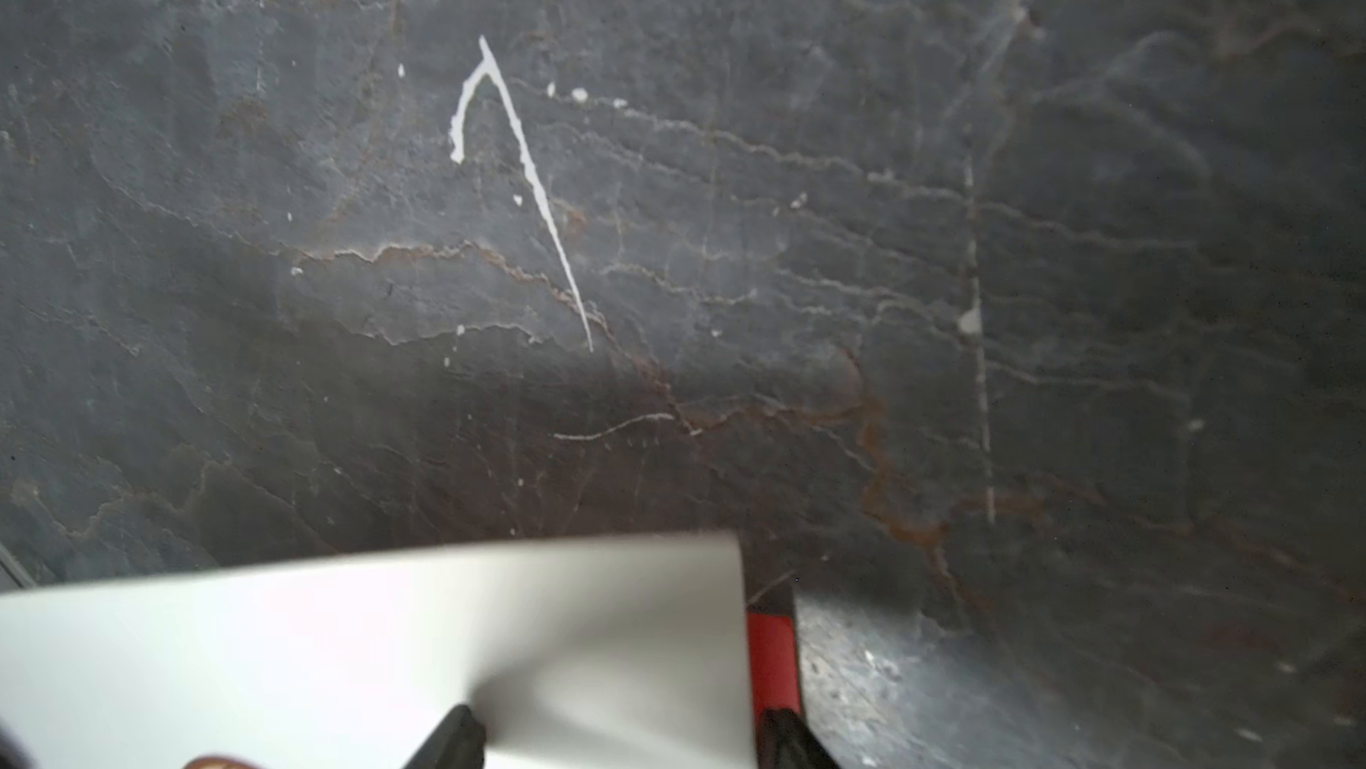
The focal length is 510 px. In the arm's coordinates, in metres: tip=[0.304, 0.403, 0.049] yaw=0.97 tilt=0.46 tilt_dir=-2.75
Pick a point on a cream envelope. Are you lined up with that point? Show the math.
Cream envelope: at (296, 672)
Going straight down, the gripper lands at: (684, 628)
Error right in the image ≈ -0.083 m
Error up in the image ≈ -0.007 m
Image right, in the arm's axes = (cos(yaw), sin(yaw)) = (cos(0.97), sin(0.97)) = (0.565, 0.825)
Image up, in the arm's axes = (-sin(yaw), cos(yaw)) = (-0.825, 0.565)
Move = error right × image right + error up × image up = -0.083 × (0.565, 0.825) + (-0.007) × (-0.825, 0.565) = (-0.041, -0.072) m
Target = tip + move = (0.304, 0.403) + (-0.041, -0.072) = (0.263, 0.331) m
Distance to move = √((-0.041)² + (-0.072)²) = 0.083 m
Lined up (within 0.02 m)? 0.083 ≥ 0.02, so no
